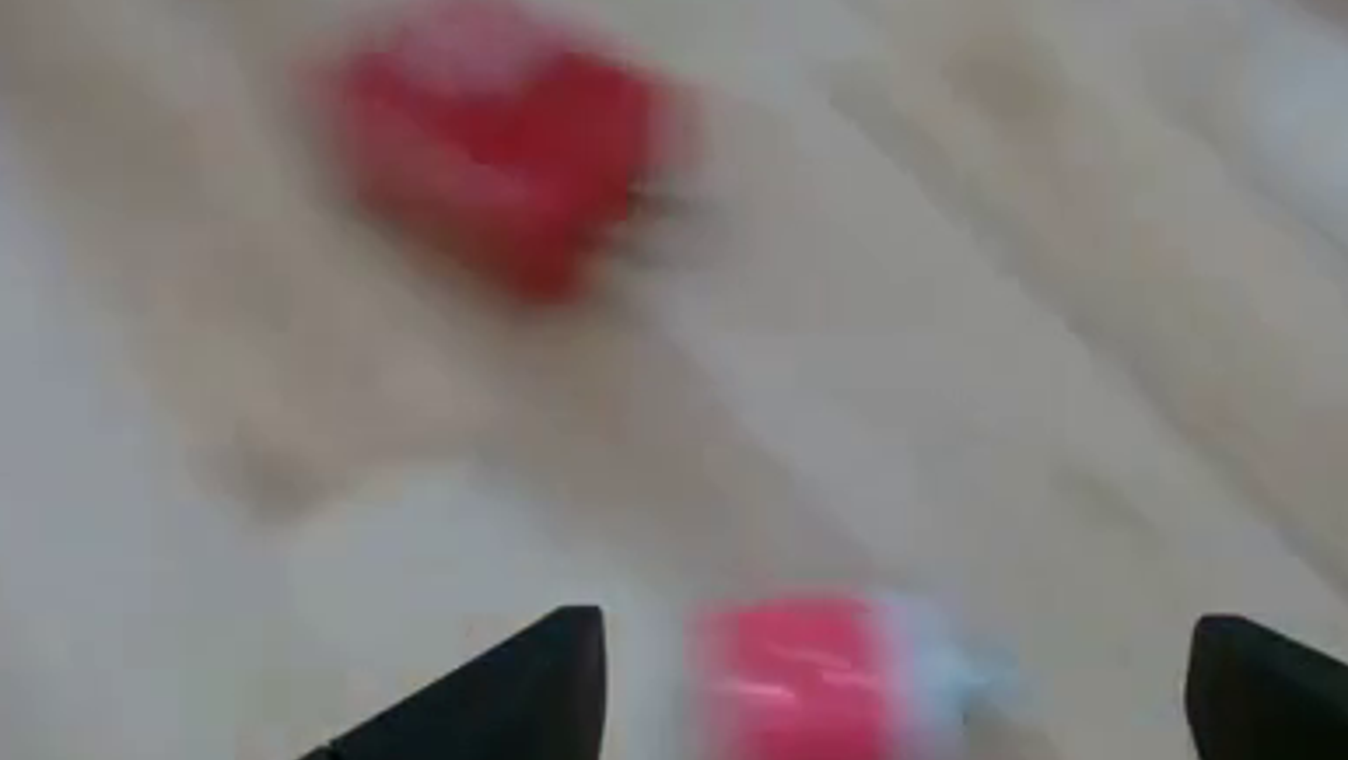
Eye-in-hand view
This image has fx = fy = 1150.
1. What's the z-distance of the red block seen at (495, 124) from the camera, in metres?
0.214 metres
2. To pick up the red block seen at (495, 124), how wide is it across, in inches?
2.4 inches
